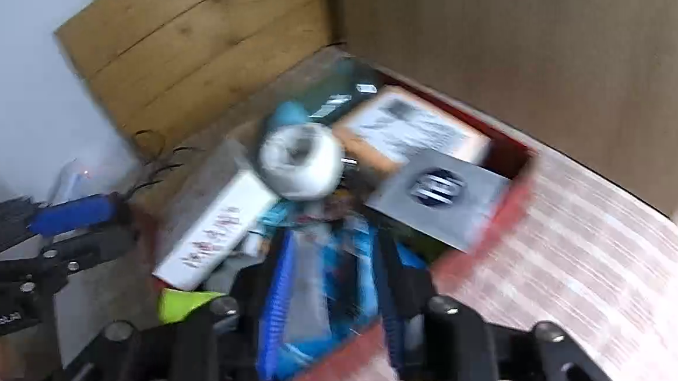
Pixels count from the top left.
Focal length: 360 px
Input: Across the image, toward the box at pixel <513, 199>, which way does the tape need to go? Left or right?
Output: Right.
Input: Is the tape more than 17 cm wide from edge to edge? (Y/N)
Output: N.
